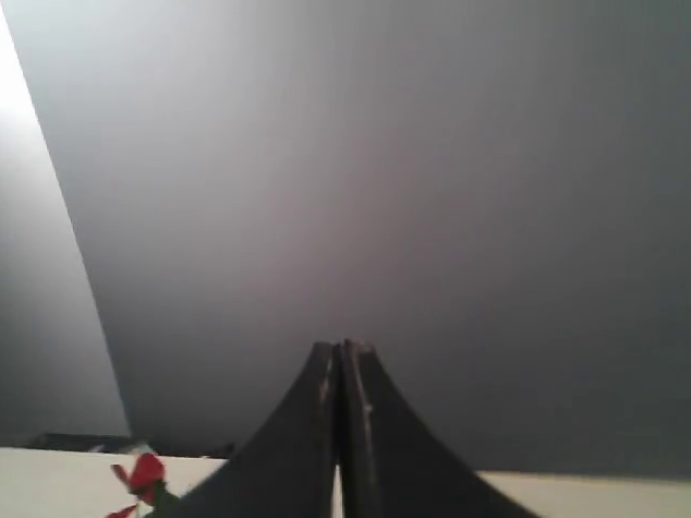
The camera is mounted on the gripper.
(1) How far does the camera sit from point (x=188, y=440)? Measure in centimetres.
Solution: I'd say 115.7 centimetres.
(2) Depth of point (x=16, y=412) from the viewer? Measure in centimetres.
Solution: Estimated at 126.9 centimetres.
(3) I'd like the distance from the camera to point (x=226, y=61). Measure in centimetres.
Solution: Maybe 86.0 centimetres.
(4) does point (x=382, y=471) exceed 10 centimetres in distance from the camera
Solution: No
